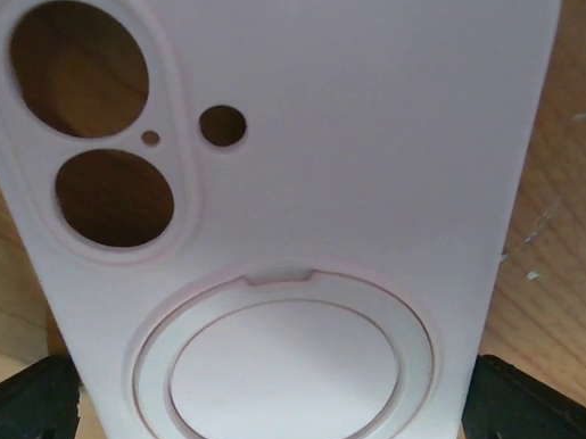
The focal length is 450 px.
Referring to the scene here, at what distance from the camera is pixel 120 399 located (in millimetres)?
82

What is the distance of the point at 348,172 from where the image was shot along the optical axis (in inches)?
2.55

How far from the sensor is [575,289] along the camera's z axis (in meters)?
0.097

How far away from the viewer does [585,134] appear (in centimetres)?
7.9

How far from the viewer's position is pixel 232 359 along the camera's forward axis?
7.9 centimetres

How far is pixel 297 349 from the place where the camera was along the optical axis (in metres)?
0.080

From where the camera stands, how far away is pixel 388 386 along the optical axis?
88 millimetres

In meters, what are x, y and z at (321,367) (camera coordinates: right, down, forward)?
(0.005, 0.027, 0.083)

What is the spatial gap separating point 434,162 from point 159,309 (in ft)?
0.159

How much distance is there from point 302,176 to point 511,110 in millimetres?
31

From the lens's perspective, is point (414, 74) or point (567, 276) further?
point (567, 276)

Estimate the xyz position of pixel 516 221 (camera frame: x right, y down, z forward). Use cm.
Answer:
(4.2, 0.0, 8.6)

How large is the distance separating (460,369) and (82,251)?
0.239 ft

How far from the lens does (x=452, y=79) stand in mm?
60

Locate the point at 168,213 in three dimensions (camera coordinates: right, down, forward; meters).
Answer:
(-0.021, -0.001, 0.075)

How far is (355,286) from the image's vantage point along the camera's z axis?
0.244 ft

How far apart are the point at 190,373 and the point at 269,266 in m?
0.027

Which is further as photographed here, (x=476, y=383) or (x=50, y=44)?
(x=476, y=383)

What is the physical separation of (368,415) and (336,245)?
0.140 ft

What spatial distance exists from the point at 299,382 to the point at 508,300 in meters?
0.048

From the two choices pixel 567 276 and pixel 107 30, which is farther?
pixel 567 276
